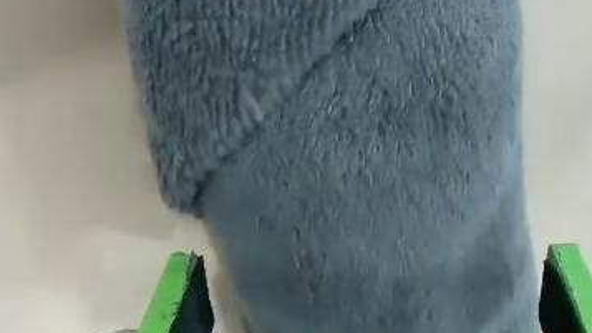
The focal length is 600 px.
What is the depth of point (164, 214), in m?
0.170
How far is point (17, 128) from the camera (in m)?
0.140
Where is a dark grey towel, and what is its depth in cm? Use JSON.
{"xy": [337, 138], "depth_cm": 12.0}
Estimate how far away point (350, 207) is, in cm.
12.4
